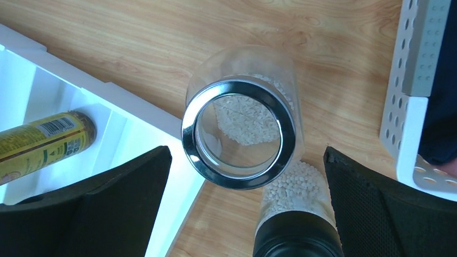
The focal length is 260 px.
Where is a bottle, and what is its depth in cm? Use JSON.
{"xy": [38, 143], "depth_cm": 21.7}
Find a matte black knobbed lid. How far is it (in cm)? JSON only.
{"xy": [297, 239], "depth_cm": 16.0}
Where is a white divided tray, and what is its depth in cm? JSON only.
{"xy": [47, 89], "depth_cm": 26.0}
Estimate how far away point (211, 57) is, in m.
0.25
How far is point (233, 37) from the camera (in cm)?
24.2
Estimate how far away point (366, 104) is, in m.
0.24
